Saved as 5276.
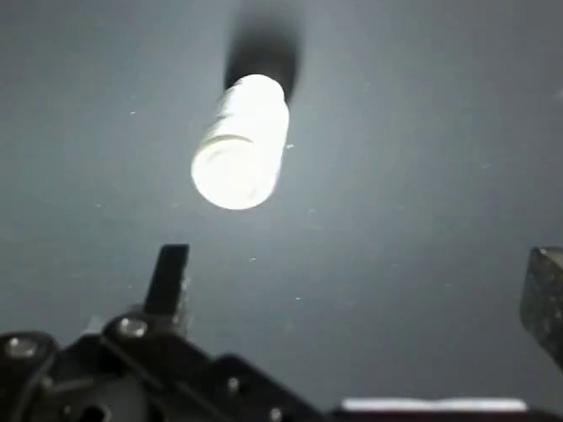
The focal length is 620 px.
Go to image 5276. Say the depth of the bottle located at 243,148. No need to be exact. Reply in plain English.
Roughly 353 mm from the viewpoint.
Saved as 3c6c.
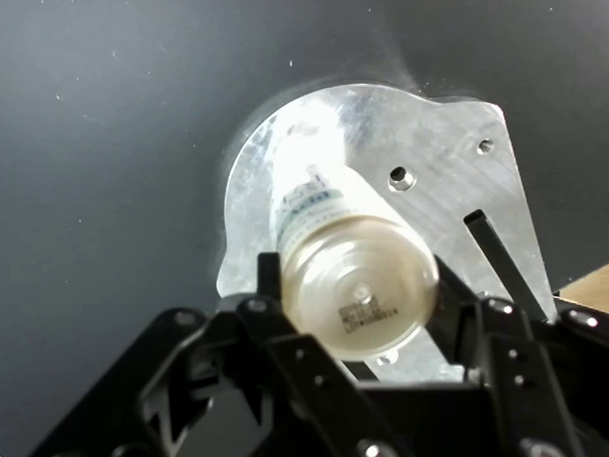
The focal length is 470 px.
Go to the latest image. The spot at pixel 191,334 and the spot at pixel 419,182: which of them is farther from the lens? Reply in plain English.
That's the spot at pixel 419,182.
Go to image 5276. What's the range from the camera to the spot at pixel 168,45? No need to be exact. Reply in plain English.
I'd say 432 mm.
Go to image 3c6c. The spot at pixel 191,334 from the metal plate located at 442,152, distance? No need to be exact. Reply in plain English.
Estimated: 192 mm.
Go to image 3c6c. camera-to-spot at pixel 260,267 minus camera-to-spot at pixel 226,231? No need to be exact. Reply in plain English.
Close to -139 mm.
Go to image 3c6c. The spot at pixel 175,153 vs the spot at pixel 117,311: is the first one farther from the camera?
no
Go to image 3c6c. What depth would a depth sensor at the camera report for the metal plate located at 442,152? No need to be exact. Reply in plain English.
258 mm.
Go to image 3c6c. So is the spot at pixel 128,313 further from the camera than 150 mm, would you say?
yes
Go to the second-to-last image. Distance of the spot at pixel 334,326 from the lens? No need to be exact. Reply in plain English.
It's 565 mm away.
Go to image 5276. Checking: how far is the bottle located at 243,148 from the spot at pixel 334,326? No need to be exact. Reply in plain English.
Close to 263 mm.
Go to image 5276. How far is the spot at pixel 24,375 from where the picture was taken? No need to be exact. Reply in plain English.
About 98 mm from the camera.
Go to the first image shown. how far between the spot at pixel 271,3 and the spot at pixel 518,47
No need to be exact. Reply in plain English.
Close to 166 mm.
